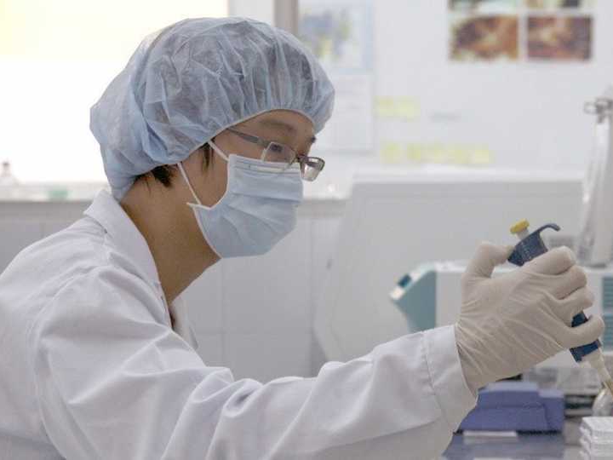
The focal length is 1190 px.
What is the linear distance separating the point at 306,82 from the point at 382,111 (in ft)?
11.7

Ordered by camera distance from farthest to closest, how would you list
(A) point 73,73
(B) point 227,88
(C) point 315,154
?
(C) point 315,154
(A) point 73,73
(B) point 227,88

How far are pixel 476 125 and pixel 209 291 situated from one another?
7.17ft

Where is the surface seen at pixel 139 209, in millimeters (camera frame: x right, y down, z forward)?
(-206, -26, 1479)

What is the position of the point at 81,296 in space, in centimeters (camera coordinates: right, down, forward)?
(-22, 6, 118)

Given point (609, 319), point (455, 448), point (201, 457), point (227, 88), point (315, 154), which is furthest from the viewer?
point (315, 154)

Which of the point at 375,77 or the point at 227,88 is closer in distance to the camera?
the point at 227,88

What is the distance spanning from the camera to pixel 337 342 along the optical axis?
2.75m

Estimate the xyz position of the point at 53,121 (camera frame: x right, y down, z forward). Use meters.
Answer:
(-0.83, -0.35, 3.94)

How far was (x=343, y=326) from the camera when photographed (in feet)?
9.01

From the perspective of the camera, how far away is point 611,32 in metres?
4.96

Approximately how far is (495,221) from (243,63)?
4.45 ft

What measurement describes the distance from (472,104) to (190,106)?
3729 millimetres

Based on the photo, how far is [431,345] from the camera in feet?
3.71

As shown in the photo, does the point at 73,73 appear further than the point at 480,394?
Yes

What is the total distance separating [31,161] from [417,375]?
310 centimetres

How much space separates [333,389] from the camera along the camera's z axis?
113 centimetres

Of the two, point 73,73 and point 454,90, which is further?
point 454,90

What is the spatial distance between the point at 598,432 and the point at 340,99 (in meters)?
3.55

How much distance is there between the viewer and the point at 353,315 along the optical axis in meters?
2.74

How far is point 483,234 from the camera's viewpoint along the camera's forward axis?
8.86 feet

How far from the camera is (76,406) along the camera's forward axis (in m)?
1.12

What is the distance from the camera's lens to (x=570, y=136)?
4.98 meters
